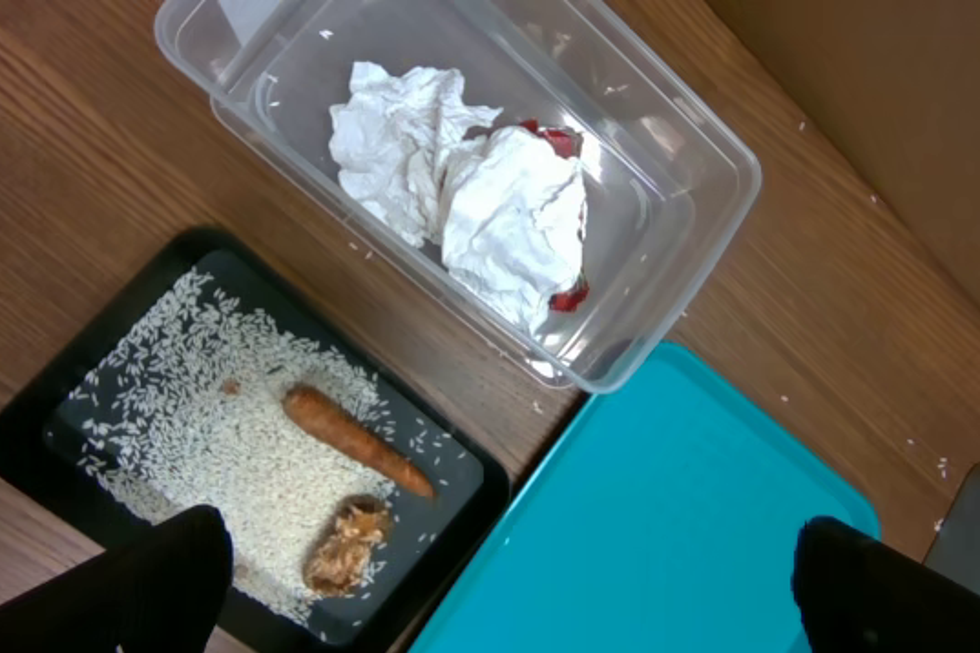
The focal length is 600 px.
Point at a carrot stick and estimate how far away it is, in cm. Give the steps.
Position in the image: (316, 413)
Edge pixels: (287, 393), (432, 497)
Size in the image = √((432 - 287)² + (497 - 393)²) = 178 px
Physical size ≈ 12.2 cm
Distance from the camera = focal length · physical size / size in the image = 600 · 12.2 / 178 = 41.1 cm
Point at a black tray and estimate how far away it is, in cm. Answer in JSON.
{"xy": [31, 436], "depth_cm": 36.2}
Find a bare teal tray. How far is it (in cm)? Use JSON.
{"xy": [632, 564], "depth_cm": 46.8}
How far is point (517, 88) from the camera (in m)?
0.438
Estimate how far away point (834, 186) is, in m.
0.512
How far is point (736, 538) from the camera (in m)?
0.491
